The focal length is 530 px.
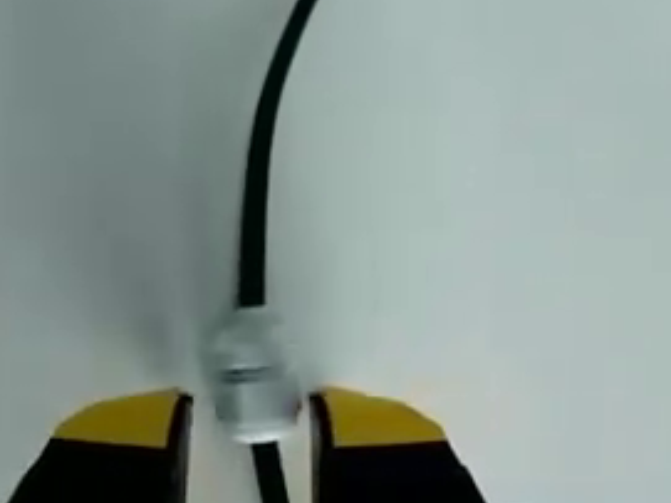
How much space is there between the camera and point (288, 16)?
17.1 centimetres

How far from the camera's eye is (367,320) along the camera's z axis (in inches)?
5.63

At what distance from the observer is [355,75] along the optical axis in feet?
0.539

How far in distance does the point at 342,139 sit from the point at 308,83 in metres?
0.023

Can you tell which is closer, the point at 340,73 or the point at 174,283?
the point at 174,283

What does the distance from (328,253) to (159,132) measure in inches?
2.57

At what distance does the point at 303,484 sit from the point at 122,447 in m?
0.061

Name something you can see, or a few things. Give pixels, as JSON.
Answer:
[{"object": "cable gland", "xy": [256, 380]}, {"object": "black cable", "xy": [256, 196]}]

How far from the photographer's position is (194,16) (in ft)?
0.553

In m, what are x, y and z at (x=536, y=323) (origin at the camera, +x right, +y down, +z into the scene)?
(0.058, 0.023, 0.145)

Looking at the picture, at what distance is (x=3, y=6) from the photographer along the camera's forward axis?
16.8cm

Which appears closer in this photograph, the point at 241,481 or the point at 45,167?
the point at 241,481

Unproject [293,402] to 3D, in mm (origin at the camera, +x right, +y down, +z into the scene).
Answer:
(-9, 35, 119)

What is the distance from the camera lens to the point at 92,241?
0.473 ft

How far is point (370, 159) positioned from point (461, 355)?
6.3cm

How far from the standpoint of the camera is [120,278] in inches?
5.58

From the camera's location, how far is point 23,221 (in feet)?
0.473
